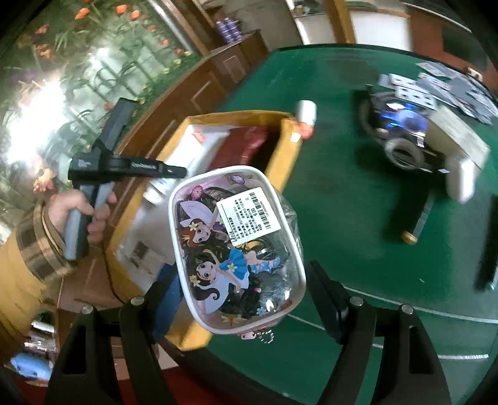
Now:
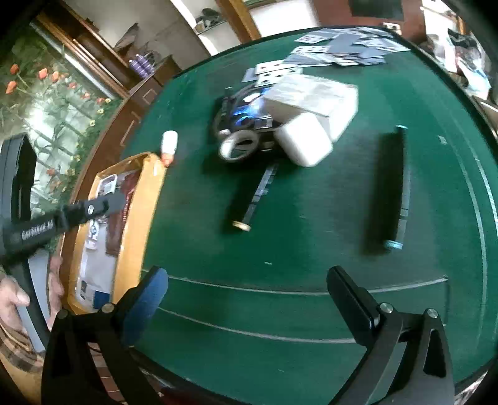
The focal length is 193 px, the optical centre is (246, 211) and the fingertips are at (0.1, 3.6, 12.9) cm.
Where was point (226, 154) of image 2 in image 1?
[391, 157]
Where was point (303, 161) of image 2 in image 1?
[459, 196]
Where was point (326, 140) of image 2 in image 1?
[472, 185]
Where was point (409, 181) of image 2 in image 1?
out of view
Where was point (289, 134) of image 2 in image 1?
[462, 171]
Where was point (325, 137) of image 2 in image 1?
[472, 182]
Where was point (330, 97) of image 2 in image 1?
[477, 150]
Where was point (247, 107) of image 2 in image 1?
[395, 115]
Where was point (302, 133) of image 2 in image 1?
[468, 173]
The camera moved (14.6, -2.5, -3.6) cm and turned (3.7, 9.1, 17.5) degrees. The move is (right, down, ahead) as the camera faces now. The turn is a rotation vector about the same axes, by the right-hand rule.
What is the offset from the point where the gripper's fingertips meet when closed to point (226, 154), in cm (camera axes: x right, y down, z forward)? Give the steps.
Same point in image 1: (391, 157)
Lens distortion: too large to triangulate
Estimated depth: about 24.6 cm
Right of the camera: about -2.7 cm
Down from the camera: about -7.5 cm
Offset = (right, down, depth) - fingertips = (-2.7, -7.5, 24.6) - (0.1, 3.6, 12.9) = (-2.8, -11.1, 11.7) cm
Is that point where the fingertips would close? no
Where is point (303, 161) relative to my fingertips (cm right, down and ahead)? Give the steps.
Same point in image 1: (459, 196)
Lens distortion: too large to triangulate
Estimated depth: about 18.4 cm
Right of the camera: about 5.7 cm
Down from the camera: about -5.0 cm
Offset = (right, down, depth) - fingertips = (5.7, -5.0, 18.4) - (0.1, 3.6, 12.9) = (5.6, -8.6, 5.5) cm
Is that point where the fingertips would close? no
